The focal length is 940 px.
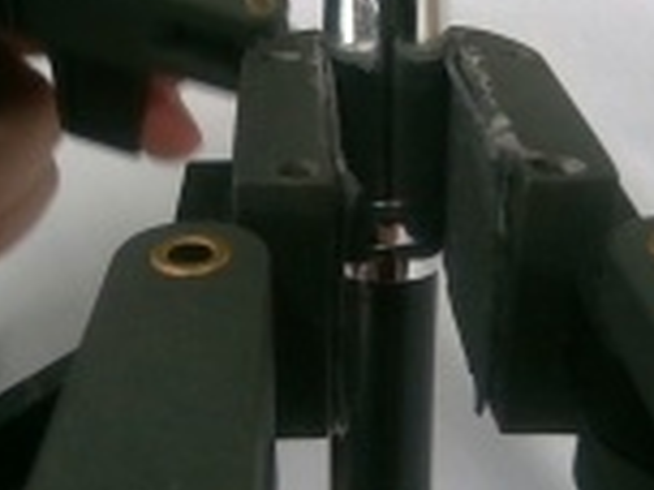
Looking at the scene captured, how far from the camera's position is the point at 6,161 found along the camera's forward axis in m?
0.197

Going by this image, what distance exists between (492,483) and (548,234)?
0.151 metres

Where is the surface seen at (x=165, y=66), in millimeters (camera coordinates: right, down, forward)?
(-28, -31, 160)

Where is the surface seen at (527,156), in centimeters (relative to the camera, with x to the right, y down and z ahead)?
(1.7, -0.8, 8.0)

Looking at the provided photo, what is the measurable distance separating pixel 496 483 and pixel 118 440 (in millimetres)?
175

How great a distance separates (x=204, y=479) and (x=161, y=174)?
297 millimetres

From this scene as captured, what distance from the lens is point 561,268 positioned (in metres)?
0.081

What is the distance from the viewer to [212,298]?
6.9 cm

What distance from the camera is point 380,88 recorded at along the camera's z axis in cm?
9.4

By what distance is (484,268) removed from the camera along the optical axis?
8.4 centimetres

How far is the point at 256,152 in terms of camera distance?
0.082 meters

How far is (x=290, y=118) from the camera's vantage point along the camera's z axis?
87 millimetres

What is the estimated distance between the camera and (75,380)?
0.202 ft

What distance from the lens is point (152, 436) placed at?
0.057m

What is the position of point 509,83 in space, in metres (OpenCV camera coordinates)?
(0.018, -0.016, 0.092)
